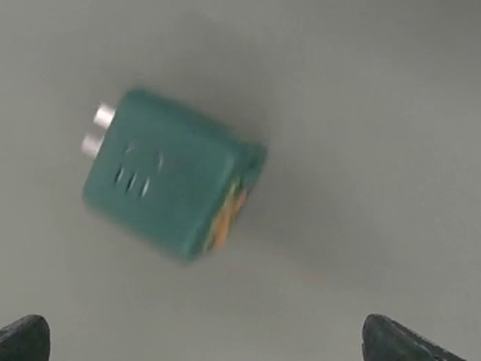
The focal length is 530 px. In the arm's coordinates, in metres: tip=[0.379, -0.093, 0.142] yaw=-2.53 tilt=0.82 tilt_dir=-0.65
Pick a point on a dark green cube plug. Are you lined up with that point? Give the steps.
Dark green cube plug: pixel (174, 174)
Where the gripper would land if lowered straight down: (285, 271)
Offset right in the picture ≈ -0.035 m
Offset up in the picture ≈ 0.046 m
Picture right, in the arm's axes = (cos(yaw), sin(yaw)) = (cos(-2.53), sin(-2.53)) = (-0.819, -0.574)
Picture up, in the arm's axes = (-sin(yaw), cos(yaw)) = (0.574, -0.819)
Move = offset right · picture right + offset up · picture up = -0.035 · (-0.819, -0.574) + 0.046 · (0.574, -0.819) = (0.055, -0.018) m
New position = tip + move = (0.379, -0.093) + (0.055, -0.018) = (0.434, -0.111) m
Distance to move = √(0.055² + (-0.018)²) = 0.058 m
Lined up (within 0.02 m)? 0.058 ≥ 0.02, so no
